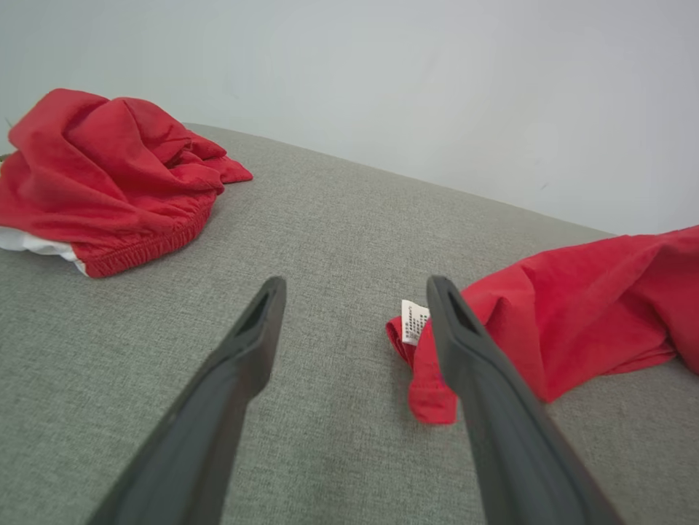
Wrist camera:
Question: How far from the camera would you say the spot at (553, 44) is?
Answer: 0.490 m

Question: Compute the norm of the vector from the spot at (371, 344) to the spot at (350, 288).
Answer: 0.044 m

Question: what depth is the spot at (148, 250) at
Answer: 0.205 m

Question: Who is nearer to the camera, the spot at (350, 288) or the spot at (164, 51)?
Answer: The spot at (350, 288)

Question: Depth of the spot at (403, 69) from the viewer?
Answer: 0.530 m

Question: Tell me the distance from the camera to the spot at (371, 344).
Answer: 0.205 m

